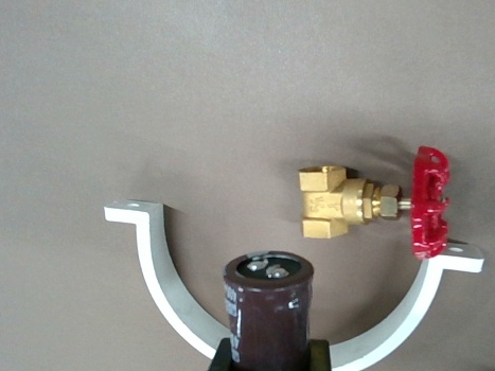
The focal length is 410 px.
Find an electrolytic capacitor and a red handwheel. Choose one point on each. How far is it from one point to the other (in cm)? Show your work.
Electrolytic capacitor: pixel (268, 345), depth ≈ 13.3 cm
Red handwheel: pixel (429, 204), depth ≈ 17.1 cm
Gap across the image ≈ 8.0 cm
Depth gap = 17.1 - 13.3 = 3.8 cm
Straight-line distance = √(gap across the image² + depth gap²) = √(8.0² + 3.8²) = 8.9 cm
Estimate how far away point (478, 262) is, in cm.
19.7
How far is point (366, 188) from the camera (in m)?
0.199
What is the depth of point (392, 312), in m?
0.233
